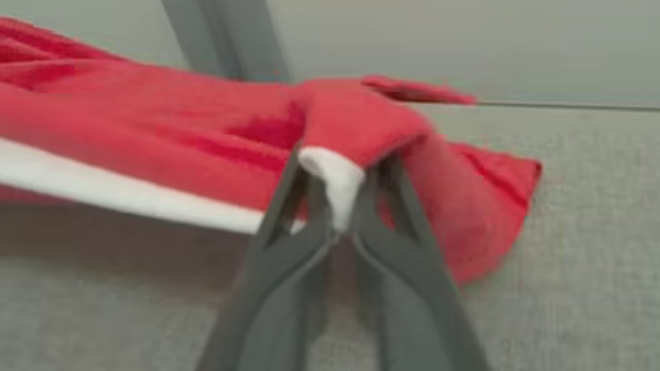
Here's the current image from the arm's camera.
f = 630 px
between the point at (46, 15) and the point at (123, 331) which is further from camera -> the point at (46, 15)
How far does the point at (463, 78) sit from the point at (46, 15) in inches? Don't use digits. -> eighteen inches
is the point at (108, 270) closer than 20 inches to the camera -> yes
